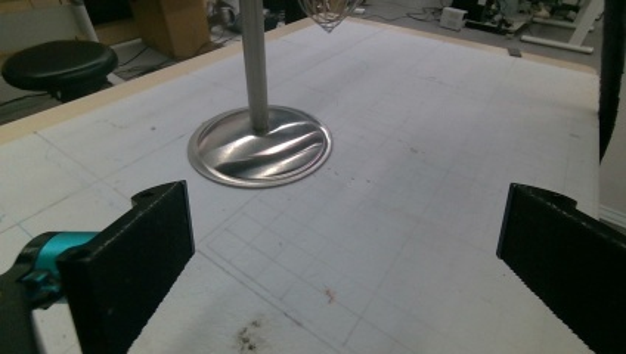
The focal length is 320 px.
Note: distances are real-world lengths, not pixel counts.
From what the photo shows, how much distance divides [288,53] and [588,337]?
54.0 cm

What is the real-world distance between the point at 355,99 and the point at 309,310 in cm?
29.2

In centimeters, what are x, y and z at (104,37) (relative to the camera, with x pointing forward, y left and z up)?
(218.1, 143.6, 95.9)

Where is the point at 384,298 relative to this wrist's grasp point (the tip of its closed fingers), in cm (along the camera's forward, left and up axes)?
(9.6, -3.7, -7.2)

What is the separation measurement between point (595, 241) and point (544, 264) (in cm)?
1.5

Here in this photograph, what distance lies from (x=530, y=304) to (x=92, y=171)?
0.371 m

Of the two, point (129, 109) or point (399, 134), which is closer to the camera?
point (399, 134)

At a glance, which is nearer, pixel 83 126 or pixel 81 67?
pixel 83 126

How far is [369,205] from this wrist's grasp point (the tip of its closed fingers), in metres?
0.165

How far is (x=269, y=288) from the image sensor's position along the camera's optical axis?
8.37 inches

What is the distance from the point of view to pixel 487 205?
277mm

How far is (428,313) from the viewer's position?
0.663ft

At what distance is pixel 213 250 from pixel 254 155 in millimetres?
107

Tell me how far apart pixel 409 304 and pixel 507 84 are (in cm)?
40.8

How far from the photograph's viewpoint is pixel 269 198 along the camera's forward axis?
0.277 m

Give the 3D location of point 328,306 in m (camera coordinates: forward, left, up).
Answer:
(0.204, -0.010, -0.082)

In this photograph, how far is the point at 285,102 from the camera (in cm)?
40.8

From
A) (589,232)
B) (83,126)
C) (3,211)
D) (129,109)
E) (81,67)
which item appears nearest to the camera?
(589,232)

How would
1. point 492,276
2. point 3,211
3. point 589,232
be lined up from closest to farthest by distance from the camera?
1. point 589,232
2. point 492,276
3. point 3,211

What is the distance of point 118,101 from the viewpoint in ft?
1.316

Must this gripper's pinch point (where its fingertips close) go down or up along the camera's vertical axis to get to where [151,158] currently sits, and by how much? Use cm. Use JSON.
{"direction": "up", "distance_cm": 2.6}

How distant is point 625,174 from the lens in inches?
47.13

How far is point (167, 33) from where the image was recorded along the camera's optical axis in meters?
2.014

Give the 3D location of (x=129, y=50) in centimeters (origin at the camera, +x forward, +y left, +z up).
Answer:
(222.2, 128.5, 88.3)

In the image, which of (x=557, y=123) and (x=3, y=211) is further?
(x=557, y=123)

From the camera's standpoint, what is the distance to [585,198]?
0.942ft

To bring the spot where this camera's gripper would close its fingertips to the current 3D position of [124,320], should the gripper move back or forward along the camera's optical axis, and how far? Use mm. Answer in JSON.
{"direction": "back", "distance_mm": 50}
